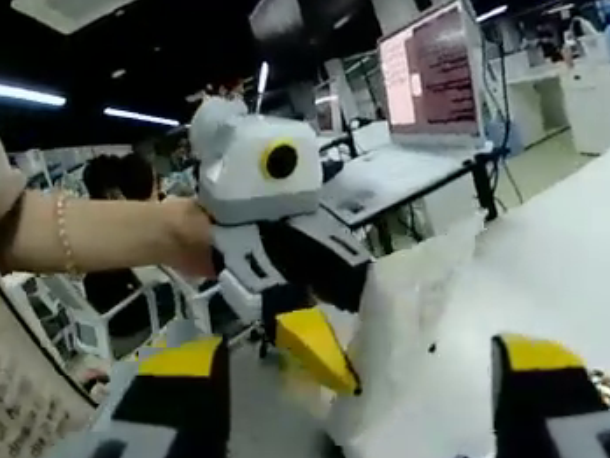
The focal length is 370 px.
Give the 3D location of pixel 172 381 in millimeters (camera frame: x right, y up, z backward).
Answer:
(-37, -42, -90)

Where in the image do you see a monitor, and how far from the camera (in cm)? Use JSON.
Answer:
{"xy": [433, 74], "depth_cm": 56.8}

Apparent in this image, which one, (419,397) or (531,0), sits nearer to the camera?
(419,397)

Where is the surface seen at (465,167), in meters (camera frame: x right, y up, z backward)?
(0.233, 0.086, -0.494)

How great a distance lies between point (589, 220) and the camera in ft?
1.36

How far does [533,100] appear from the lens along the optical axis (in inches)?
119.47

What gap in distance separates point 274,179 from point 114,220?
16.9 centimetres

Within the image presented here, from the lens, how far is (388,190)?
0.53 m

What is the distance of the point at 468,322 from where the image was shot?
1.213ft

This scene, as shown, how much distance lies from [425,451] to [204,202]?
0.25 m

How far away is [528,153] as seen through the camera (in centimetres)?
295.9

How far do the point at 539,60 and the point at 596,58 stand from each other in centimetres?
128.0

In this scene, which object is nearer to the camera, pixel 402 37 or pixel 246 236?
pixel 246 236

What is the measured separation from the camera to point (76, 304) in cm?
146.0

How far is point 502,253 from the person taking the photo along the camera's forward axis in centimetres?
46.2

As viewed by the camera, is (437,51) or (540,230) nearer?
(540,230)

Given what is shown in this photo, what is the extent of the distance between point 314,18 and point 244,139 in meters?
0.69

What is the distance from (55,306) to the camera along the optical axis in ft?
7.69
